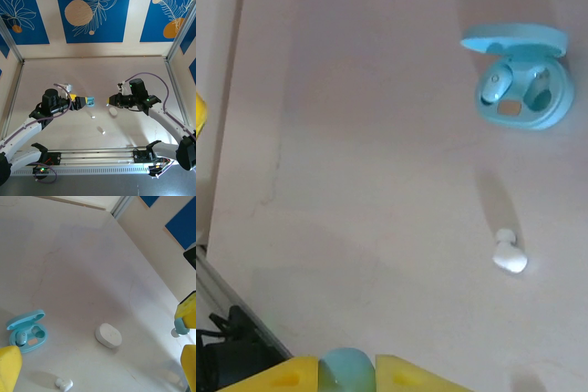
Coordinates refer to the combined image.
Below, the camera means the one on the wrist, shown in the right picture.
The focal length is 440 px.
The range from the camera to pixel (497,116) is 27 centimeters.
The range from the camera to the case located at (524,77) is 26 centimeters.
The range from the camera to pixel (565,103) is 25 centimeters.
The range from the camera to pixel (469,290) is 30 centimeters.
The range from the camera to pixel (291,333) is 46 centimeters.
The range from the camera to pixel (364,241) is 38 centimeters.
